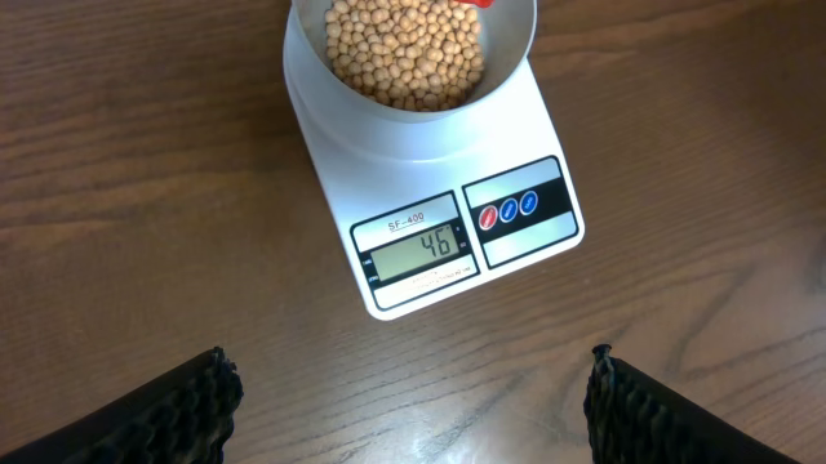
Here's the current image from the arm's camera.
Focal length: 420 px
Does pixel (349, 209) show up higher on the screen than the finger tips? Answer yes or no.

Yes.

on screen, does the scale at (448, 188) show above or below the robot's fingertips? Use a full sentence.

In the image, the scale at (448, 188) is above the robot's fingertips.

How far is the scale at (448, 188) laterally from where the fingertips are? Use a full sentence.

Lining my fingers up with the scale takes a sideways move of 2.0 centimeters to the right.

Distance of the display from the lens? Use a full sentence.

In this image, the depth of the display is roughly 25.7 centimeters.

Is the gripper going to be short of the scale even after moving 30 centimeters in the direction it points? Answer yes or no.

No.

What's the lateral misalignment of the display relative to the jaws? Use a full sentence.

Measured left/right from the fingertips, the display sits 0.8 centimeters to the right.

